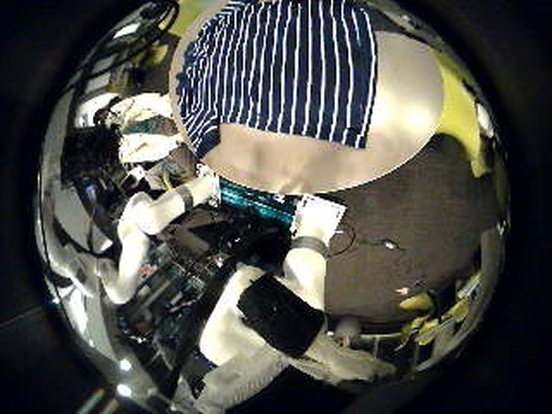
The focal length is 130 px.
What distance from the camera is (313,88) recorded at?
199 millimetres

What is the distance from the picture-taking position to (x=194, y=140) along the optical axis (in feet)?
1.254

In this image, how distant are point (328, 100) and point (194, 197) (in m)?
0.490

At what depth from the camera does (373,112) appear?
177 mm

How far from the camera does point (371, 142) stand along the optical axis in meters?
0.205

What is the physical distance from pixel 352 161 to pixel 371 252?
1.335 meters

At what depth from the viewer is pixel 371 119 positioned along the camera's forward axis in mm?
185

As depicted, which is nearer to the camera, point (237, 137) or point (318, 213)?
point (237, 137)

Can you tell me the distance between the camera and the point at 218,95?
27.4 cm

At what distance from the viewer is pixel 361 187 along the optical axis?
89.1 cm

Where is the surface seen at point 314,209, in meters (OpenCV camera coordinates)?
(0.133, 0.018, 0.385)

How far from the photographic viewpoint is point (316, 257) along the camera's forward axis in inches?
9.51

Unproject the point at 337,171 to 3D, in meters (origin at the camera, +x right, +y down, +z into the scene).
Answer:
(0.145, -0.071, 0.263)

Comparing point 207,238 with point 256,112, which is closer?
point 256,112

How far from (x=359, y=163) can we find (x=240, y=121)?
0.981 ft

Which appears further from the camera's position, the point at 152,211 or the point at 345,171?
the point at 152,211

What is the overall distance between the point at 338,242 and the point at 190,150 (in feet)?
4.972

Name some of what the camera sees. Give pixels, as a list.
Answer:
- clothing (285, 69)
